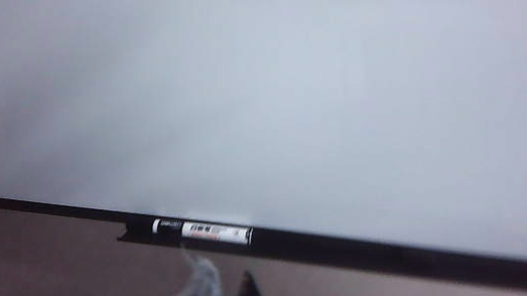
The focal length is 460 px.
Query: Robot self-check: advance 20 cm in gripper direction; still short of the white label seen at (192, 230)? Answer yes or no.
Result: Yes
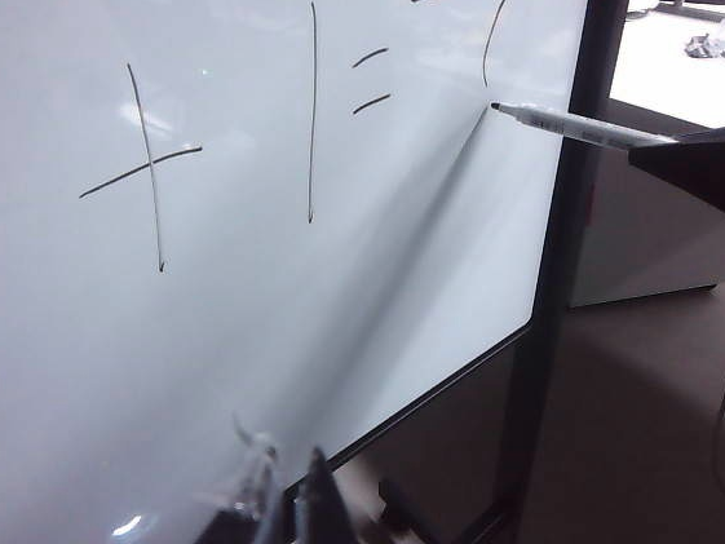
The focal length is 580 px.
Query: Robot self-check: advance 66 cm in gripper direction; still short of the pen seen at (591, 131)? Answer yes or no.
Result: No
